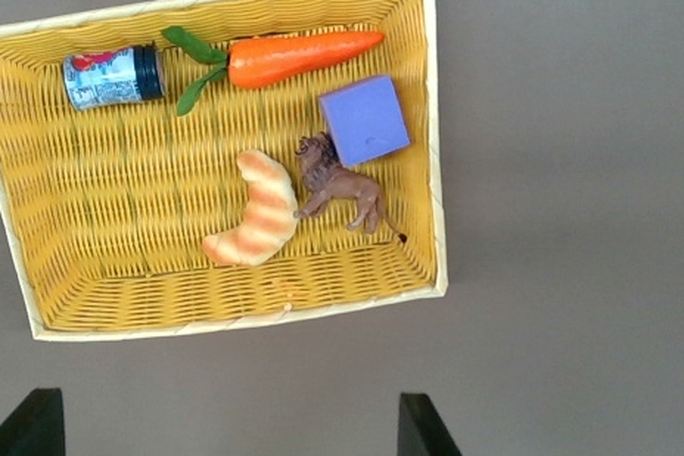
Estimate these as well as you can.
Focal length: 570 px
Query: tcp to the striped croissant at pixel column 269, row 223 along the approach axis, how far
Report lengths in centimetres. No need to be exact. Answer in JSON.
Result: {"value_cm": 36}
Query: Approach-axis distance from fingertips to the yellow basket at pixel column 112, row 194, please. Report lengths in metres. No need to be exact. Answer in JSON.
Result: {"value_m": 0.39}
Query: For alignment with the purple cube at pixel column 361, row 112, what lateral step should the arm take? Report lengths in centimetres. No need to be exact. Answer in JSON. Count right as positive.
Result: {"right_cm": 9}
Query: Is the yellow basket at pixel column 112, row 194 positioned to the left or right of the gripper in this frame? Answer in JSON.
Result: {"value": "left"}
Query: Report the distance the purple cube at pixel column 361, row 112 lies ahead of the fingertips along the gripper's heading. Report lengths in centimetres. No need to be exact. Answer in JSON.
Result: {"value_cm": 33}
